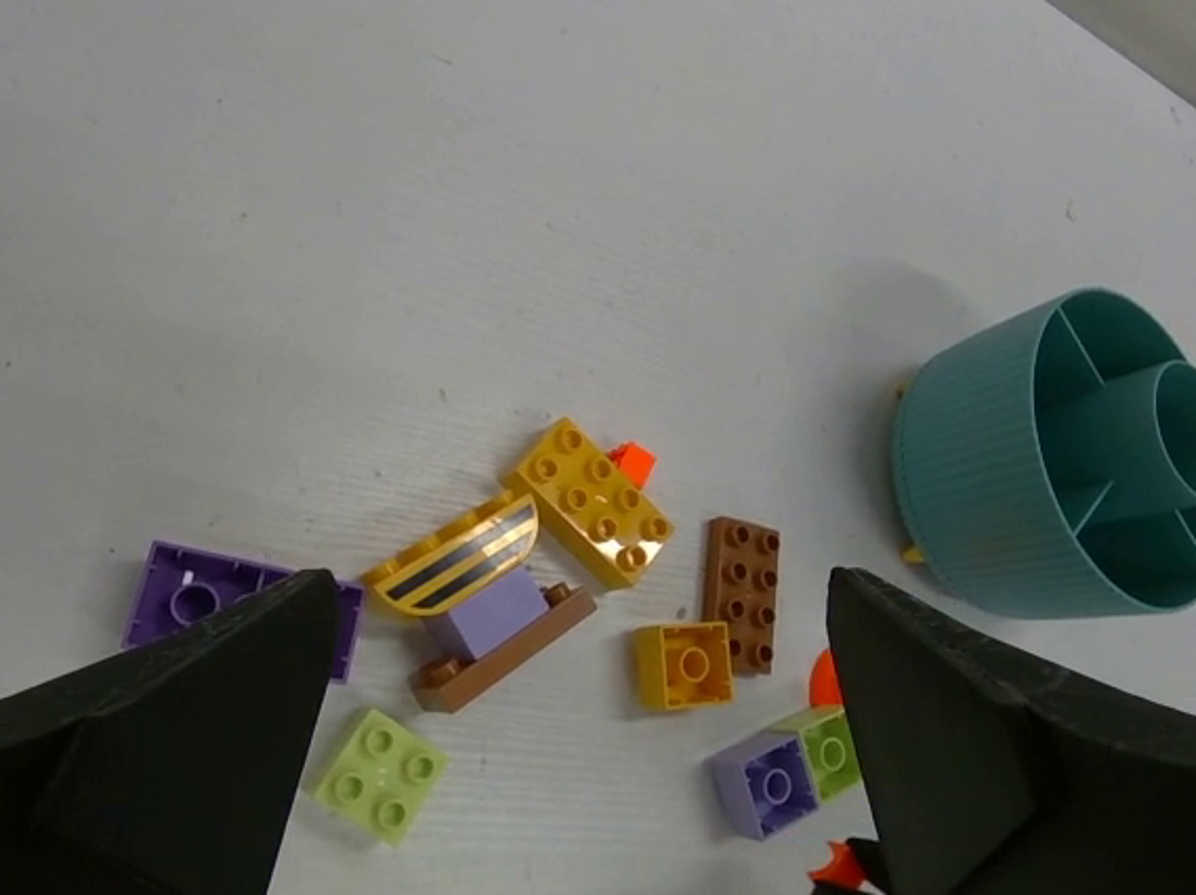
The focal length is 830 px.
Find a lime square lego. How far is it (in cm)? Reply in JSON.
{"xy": [377, 784], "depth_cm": 25.6}
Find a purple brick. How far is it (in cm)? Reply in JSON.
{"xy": [764, 780], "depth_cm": 32.1}
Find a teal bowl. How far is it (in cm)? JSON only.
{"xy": [1068, 452], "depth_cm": 35.9}
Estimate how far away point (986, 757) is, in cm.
8.8
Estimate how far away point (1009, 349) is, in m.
0.352
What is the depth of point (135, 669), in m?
0.098
